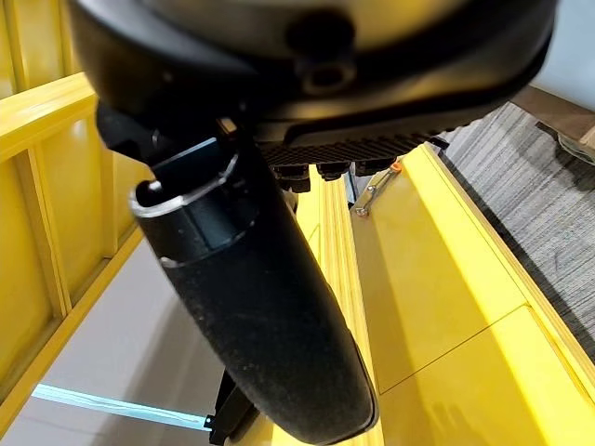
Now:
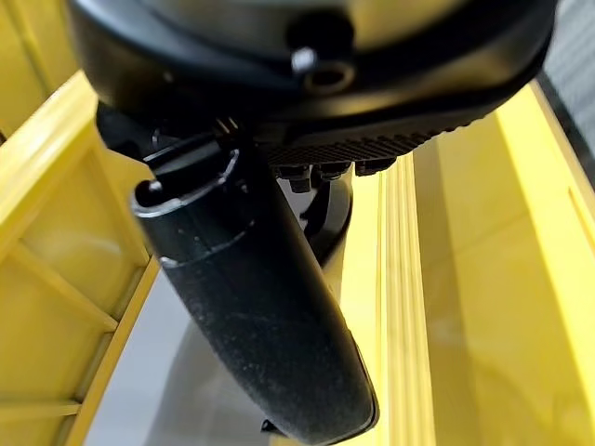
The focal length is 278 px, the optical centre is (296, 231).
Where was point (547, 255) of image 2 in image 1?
[520, 378]
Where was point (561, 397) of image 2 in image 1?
out of view
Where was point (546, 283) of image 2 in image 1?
[528, 418]
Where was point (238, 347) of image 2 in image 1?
on the gripper
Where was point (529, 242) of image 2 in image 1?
[496, 360]
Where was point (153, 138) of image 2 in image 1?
on the gripper
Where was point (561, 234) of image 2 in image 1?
[529, 352]
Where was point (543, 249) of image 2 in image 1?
[514, 370]
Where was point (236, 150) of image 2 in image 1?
on the gripper
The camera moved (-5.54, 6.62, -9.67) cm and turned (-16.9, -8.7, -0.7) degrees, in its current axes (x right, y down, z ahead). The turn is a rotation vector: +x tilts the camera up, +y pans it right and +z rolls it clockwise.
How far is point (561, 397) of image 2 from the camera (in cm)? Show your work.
Match in image 1: out of view, so can't triangulate
Estimated depth ≈ 44.4 cm
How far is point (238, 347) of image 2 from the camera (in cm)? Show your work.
Match in image 1: it moves with the camera, so can't triangulate
Estimated depth ≈ 6.9 cm
